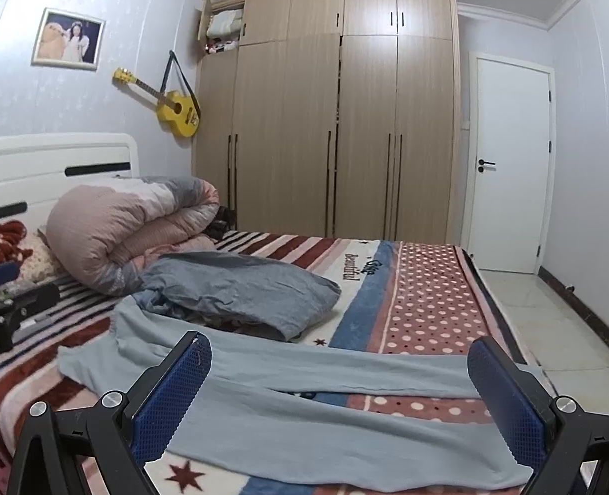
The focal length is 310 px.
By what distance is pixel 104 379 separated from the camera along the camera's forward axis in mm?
446

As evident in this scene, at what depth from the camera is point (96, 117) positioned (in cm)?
151.6

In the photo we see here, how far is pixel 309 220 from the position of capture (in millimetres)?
2359

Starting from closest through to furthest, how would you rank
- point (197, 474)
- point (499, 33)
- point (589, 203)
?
point (197, 474) → point (589, 203) → point (499, 33)

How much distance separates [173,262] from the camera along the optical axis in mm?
774

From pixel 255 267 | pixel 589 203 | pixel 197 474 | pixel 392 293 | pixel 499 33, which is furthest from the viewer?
pixel 499 33

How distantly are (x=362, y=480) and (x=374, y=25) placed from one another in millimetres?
2510

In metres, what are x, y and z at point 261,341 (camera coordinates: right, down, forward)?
(-0.090, 0.191, 0.606)

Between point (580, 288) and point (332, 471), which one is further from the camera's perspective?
point (580, 288)

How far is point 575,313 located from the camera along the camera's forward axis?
159.1cm

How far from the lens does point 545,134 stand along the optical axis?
2048mm

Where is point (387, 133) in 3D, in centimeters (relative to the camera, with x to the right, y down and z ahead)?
(57.4, -80.7, 202.5)

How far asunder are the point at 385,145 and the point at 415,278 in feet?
4.510

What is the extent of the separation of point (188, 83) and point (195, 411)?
2664 mm

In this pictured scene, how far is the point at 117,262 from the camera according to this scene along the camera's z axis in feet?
2.799

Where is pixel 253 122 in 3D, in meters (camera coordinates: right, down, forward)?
(-0.422, -0.988, 2.294)

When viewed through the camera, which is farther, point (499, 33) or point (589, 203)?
point (499, 33)

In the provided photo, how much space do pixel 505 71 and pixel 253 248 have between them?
2651mm

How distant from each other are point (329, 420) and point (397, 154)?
198.1cm

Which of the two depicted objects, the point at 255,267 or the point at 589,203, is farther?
the point at 589,203

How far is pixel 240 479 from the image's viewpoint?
29.7 cm

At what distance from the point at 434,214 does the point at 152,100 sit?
2.292 m

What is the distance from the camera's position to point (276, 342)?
1.983 ft
